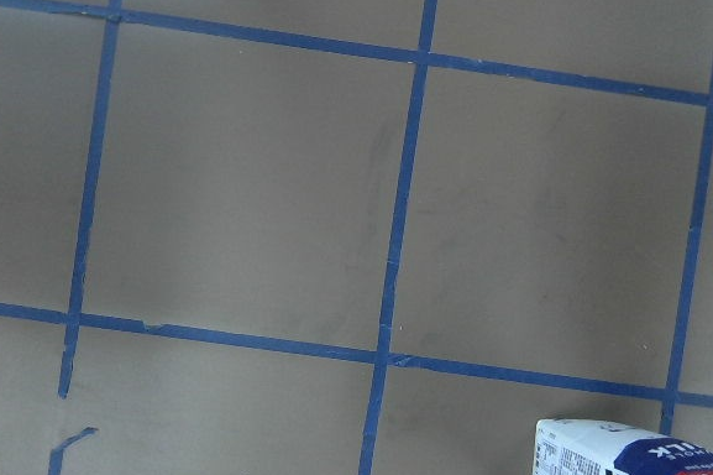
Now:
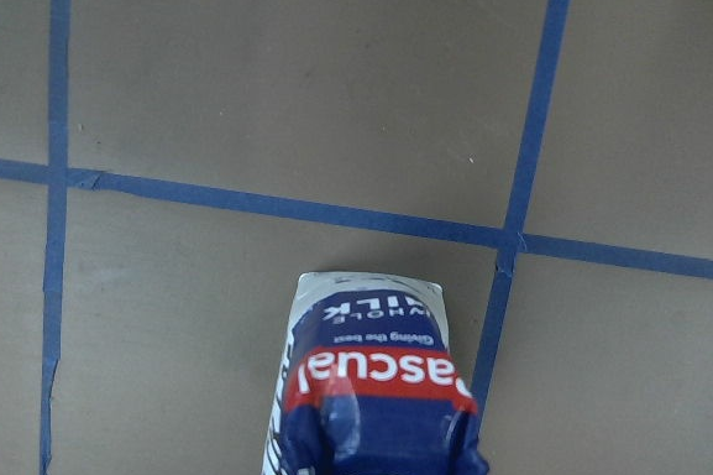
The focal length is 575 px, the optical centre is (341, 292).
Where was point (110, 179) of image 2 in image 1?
[415, 360]
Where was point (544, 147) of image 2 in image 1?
[687, 339]
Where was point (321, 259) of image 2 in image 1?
[549, 409]
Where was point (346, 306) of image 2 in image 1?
[662, 448]
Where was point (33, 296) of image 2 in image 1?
[354, 438]
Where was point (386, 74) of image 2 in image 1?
[592, 296]
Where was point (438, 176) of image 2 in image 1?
[624, 356]
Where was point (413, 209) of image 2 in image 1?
[609, 377]
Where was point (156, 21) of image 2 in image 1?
[453, 265]
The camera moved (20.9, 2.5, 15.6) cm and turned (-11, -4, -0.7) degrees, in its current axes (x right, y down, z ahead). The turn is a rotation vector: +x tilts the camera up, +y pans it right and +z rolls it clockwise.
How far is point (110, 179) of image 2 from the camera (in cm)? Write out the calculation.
In image 1: (415, 360)
Lens distortion: small
Without the rotation = (415, 360) rotated by (11, 4, 0.7) degrees = (456, 250)
Parallax in x = 456 − 110 = 346 px
Pixels from centre = 456 − 341 = 115 px
Depth = (focal length × move right − pixels from centre × move ahead) / parallax = (575 × 20.9 − 115 × 15.6) / 346 = (12017.5 − 1794) / 346 = 10223.5 / 346 = 29.5 cm
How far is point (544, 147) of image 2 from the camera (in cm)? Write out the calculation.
In image 1: (687, 339)
Lens distortion: small
Without the rotation = (687, 339) rotated by (11, 4, 0.7) degrees = (745, 233)
Parallax in x = 745 − 544 = 201 px
Pixels from centre = 745 − 341 = 404 px
Depth = (focal length × move right − pixels from centre × move ahead) / parallax = (575 × 20.9 − 404 × 15.6) / 201 = (12017.5 − 6302.4) / 201 = 5715.1 / 201 = 28.4 cm
